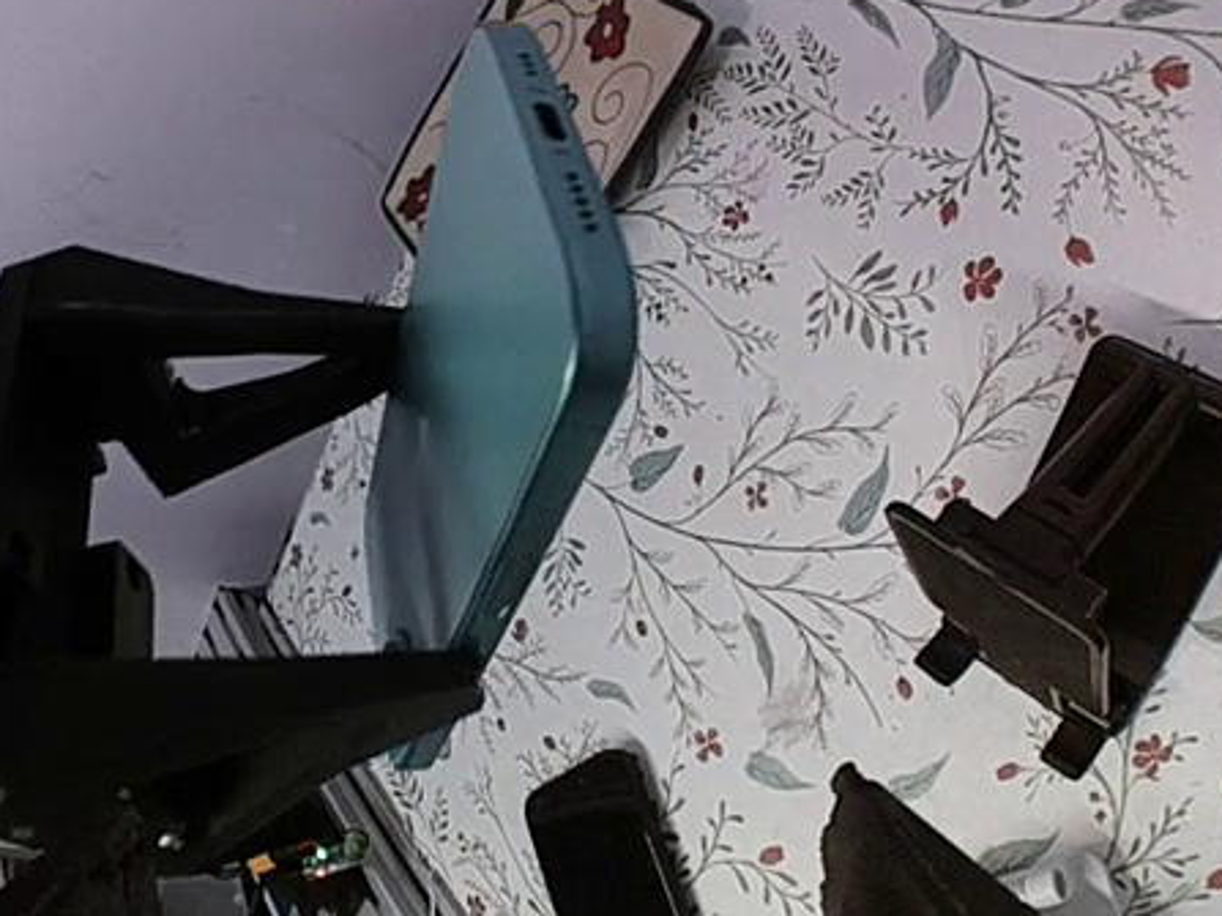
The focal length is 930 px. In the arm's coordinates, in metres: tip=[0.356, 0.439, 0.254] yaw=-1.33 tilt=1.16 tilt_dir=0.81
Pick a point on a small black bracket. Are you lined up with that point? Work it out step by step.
Small black bracket: pixel (1070, 589)
Going straight down, the gripper lands at: (1084, 742)
Offset right in the image ≈ 0.024 m
Offset up in the image ≈ 0.037 m
Image right, in the arm's axes = (cos(yaw), sin(yaw)) = (cos(-1.33), sin(-1.33)) = (0.238, -0.971)
Image up, in the arm's axes = (-sin(yaw), cos(yaw)) = (0.971, 0.238)
Move = offset right × image right + offset up × image up = 0.024 × (0.238, -0.971) + 0.037 × (0.971, 0.238) = (0.042, -0.014) m
Goal = tip + move = (0.356, 0.439) + (0.042, -0.014) = (0.398, 0.425) m
Distance to move = √(0.042² + (-0.014)²) = 0.044 m
Lined up (within 0.02 m)? 0.044 ≥ 0.02, so no
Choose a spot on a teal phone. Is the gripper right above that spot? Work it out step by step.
Teal phone: pixel (518, 329)
Going straight down, the gripper lands at: (1084, 742)
Offset right in the image ≈ 0.009 m (measured parallel to the ground, though from here the point appears left of the landing spot)
Offset up in the image ≈ 0.059 m
Image right, in the arm's axes = (cos(yaw), sin(yaw)) = (cos(-1.33), sin(-1.33)) = (0.238, -0.971)
Image up, in the arm's axes = (-sin(yaw), cos(yaw)) = (0.971, 0.238)
Move = offset right × image right + offset up × image up = 0.009 × (0.238, -0.971) + 0.059 × (0.971, 0.238) = (0.059, 0.005) m
Goal = tip + move = (0.356, 0.439) + (0.059, 0.005) = (0.415, 0.444) m
Distance to move = √(0.059² + 0.005²) = 0.059 m
Lined up (within 0.02 m)? 0.059 ≥ 0.02, so no
